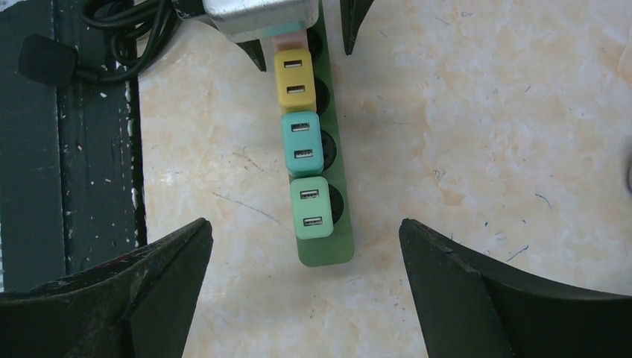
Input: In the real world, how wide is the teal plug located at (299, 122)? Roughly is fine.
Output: 1 inch
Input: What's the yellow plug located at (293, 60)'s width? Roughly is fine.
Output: 1 inch
